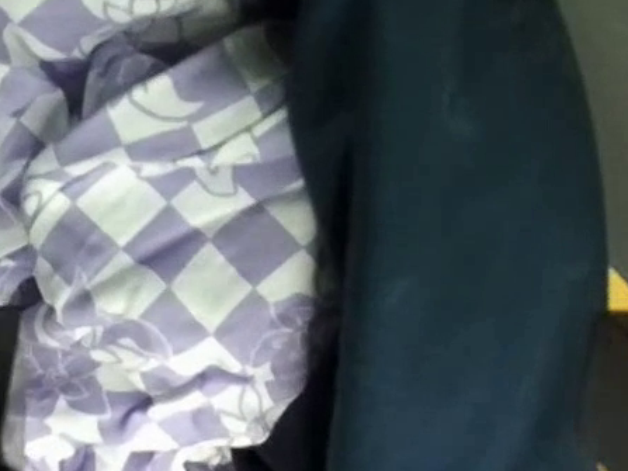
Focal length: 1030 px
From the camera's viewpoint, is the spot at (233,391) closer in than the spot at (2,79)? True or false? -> False
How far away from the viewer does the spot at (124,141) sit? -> 22cm
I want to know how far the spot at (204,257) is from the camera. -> 23cm
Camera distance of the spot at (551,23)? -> 24cm
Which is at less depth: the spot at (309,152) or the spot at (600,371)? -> The spot at (600,371)
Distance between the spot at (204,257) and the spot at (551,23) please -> 9cm
